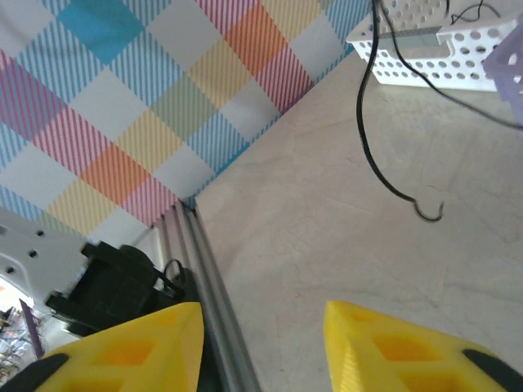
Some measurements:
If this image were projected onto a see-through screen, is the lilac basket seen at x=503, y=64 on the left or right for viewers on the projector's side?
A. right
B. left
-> A
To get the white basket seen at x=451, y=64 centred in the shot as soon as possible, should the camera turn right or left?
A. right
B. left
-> A
